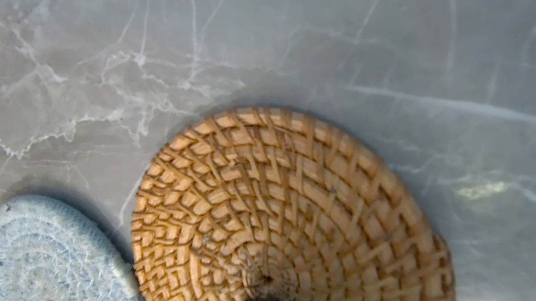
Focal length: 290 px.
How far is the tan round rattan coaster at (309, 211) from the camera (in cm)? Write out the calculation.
Physical span ≈ 10.6 cm
Edge pixels: (131, 224), (455, 295)
Apparent span = √((455 − 131)² + (295 − 224)²) = 332 px
Depth = focal length × physical span ÷ apparent span = 290 × 10.6 ÷ 332 = 9.3 cm
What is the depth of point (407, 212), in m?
0.076
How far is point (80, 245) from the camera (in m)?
0.119
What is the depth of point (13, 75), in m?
0.122
